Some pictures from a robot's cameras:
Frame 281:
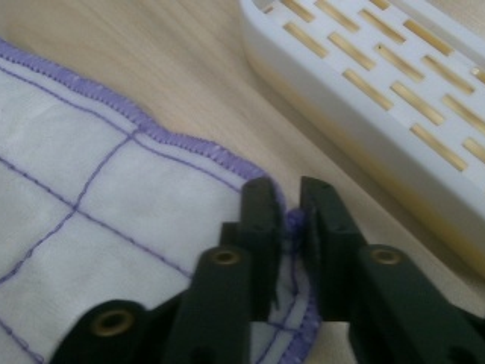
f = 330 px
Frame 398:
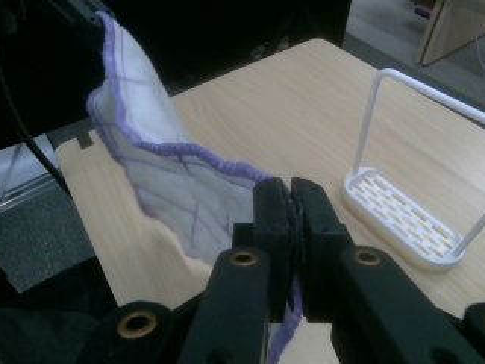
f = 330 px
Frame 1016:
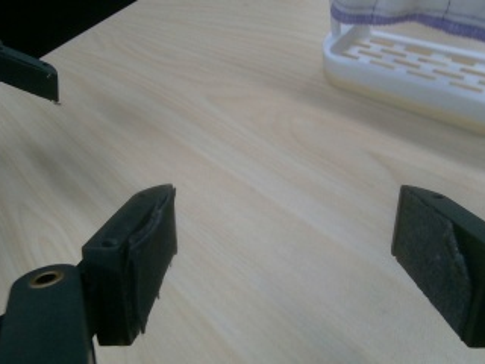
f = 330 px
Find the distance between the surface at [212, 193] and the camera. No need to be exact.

24 cm

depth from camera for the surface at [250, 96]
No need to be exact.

29 cm

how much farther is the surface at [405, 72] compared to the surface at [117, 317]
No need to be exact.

18 cm

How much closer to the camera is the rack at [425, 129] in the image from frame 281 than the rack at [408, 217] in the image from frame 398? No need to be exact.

30 cm

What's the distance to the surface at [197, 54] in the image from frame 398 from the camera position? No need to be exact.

135 cm

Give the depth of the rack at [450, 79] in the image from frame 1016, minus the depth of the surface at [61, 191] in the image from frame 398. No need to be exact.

-117 cm

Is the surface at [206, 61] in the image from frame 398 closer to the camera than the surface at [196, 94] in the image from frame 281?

nope

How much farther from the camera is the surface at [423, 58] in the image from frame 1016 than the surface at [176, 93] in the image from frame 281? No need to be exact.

12 cm

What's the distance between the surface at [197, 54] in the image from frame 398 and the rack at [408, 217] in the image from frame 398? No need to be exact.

116 cm

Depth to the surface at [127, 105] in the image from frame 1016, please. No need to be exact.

33 cm

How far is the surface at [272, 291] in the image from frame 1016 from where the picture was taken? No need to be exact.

18 cm

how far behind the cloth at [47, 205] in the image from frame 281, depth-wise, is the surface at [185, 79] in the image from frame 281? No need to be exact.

3 cm

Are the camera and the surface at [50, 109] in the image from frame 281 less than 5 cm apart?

nope

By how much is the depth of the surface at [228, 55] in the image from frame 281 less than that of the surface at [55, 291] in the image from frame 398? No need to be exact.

43 cm

